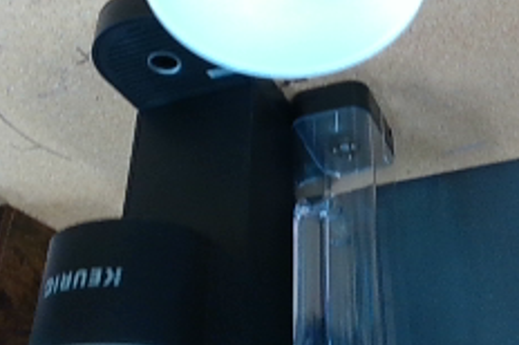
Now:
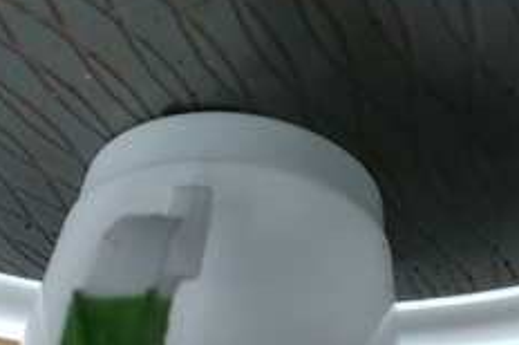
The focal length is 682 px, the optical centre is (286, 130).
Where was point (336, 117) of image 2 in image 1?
out of view
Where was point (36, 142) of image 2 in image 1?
out of view
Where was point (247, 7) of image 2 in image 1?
out of view
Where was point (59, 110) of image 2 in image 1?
out of view
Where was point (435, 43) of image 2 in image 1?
out of view
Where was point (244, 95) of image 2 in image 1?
out of view
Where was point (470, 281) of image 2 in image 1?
out of view
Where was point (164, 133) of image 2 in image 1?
out of view
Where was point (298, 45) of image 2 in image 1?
out of view
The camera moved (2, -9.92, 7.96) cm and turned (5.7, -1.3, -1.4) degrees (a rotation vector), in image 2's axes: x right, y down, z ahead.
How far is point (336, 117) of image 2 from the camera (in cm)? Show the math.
Match in image 1: out of view, so can't triangulate
Estimated depth ≈ 12.5 cm
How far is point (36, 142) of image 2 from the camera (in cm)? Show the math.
Match in image 1: out of view, so can't triangulate
Estimated depth ≈ 13.6 cm
